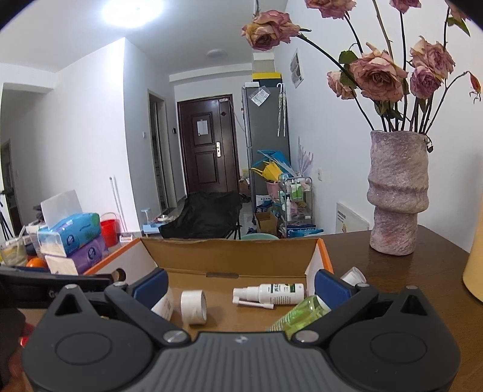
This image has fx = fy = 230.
The tape roll — depth? Report lengths in centimetres. Tell me briefly.
Looking through the camera, the tape roll is about 25.0 centimeters away.

The spray bottle at (278, 293) — real length? Report lengths in centimetres. Tell me briefly.
The object referred to as the spray bottle at (278, 293) is roughly 9.9 centimeters long.

Could you estimate how far the spray bottle at (278, 293) is from the camera? Report lengths in centimetres. Tell me briefly.
The spray bottle at (278, 293) sits 28.4 centimeters from the camera.

